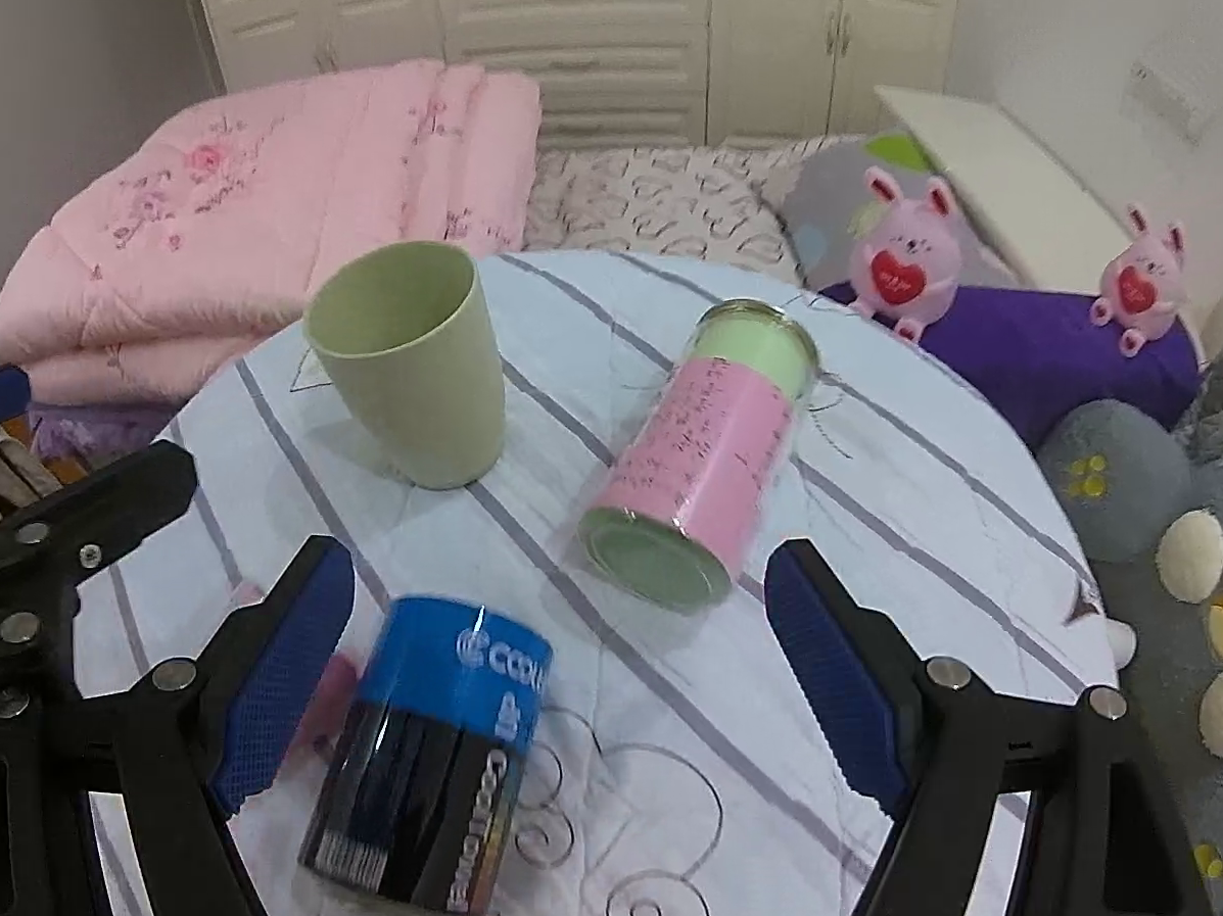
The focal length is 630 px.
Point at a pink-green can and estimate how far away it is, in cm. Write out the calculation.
Position in the image: (696, 461)
Opposite edges: (648, 418), (766, 487)
Span in pixels = √((766 − 648)² + (487 − 418)²) = 137 px
True span ≈ 5.4 cm
Depth = focal length × true span ÷ span in pixels = 630 × 5.4 ÷ 137 = 24.8 cm
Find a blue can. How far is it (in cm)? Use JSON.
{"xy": [435, 757], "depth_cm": 16.2}
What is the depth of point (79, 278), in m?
0.756
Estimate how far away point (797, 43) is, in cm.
156.7
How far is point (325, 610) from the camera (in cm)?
10.0
